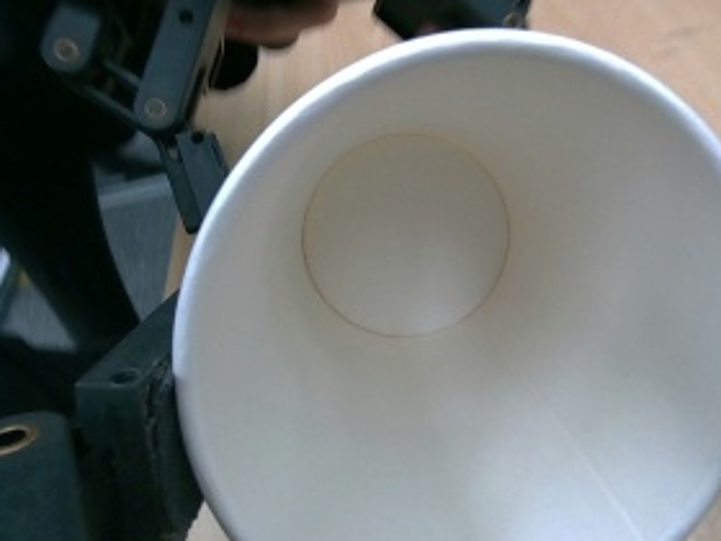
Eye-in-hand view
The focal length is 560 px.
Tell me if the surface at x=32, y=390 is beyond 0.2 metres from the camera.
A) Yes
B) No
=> A
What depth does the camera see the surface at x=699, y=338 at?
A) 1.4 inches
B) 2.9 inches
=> B
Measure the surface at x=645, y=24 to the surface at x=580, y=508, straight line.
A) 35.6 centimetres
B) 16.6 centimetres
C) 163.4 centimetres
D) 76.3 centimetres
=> A
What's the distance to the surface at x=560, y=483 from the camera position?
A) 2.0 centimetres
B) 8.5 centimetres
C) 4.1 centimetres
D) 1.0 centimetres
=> B
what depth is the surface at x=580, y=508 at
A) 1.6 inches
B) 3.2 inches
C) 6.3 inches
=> B
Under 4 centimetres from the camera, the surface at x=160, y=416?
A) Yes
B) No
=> B
